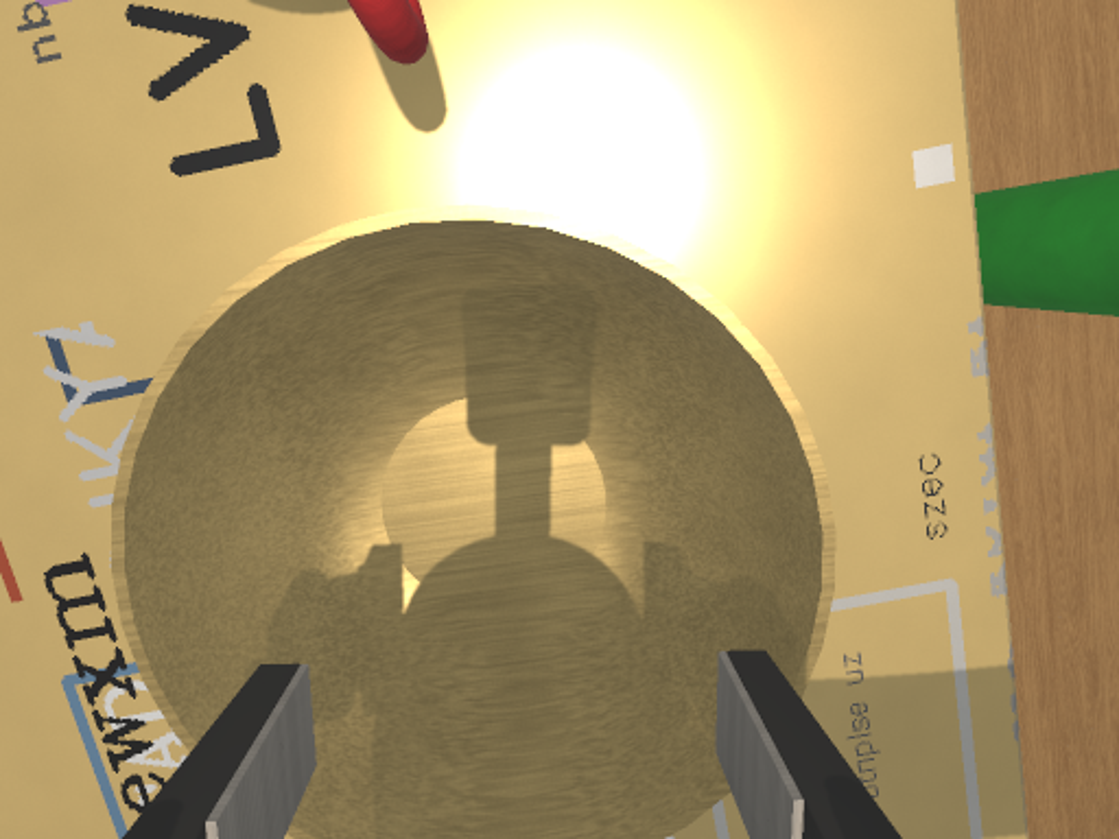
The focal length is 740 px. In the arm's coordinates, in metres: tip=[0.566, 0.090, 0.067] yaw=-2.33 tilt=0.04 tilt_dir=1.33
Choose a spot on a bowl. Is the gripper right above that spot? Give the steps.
Bowl: at (475, 523)
Where the gripper would land: (535, 513)
Gap right in the image ~ -0.018 m
Gap up in the image ~ -0.002 m
Image right, in the arm's axes = (cos(yaw), sin(yaw)) = (cos(-2.33), sin(-2.33)) = (-0.688, -0.725)
Image up, in the arm's axes = (-sin(yaw), cos(yaw)) = (0.725, -0.688)
Move = gap right * image right + gap up * image up = -0.018 * (-0.688, -0.725) + (-0.002) * (0.725, -0.688) = (0.011, 0.014) m
Goal = tip + move = (0.566, 0.090) + (0.011, 0.014) = (0.577, 0.104) m
Length of the move = sqrt(0.011**2 + 0.014**2) = 0.018 m
Lined up (within 0.02 m)? 0.018 < 0.02, so yes
